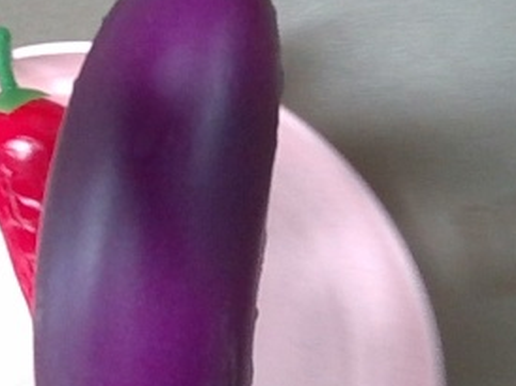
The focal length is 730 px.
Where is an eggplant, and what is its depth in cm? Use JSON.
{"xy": [162, 168], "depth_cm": 11.7}
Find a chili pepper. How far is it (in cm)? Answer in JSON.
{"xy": [16, 142], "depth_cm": 19.1}
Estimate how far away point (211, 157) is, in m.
0.117
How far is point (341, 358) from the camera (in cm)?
21.2
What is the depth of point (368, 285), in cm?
20.3
